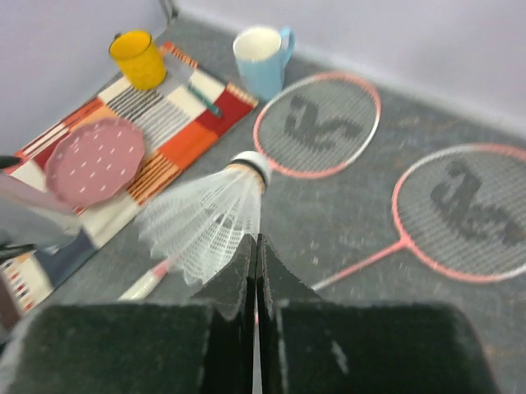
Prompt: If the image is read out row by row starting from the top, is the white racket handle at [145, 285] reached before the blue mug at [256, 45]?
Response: no

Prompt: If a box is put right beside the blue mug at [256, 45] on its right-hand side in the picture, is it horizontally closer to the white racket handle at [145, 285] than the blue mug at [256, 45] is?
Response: no

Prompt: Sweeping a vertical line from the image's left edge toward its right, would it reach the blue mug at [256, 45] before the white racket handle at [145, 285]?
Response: no

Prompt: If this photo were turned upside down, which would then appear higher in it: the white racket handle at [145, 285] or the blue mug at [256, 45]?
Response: the white racket handle

